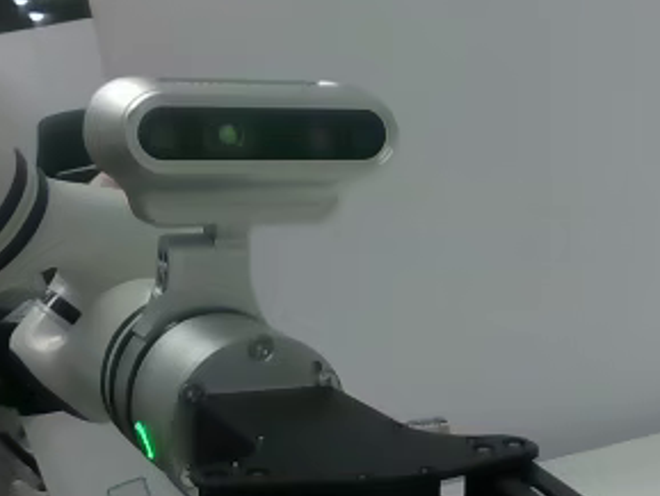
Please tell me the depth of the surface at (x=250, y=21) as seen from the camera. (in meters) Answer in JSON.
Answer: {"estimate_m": 0.851}
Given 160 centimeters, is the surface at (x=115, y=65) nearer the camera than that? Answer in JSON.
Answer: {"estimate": true}
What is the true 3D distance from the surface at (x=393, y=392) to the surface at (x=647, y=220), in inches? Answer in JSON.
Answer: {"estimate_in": 7.7}
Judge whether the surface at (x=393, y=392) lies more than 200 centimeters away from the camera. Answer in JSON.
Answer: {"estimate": false}
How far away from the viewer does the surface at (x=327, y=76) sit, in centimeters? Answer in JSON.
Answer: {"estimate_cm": 85.6}
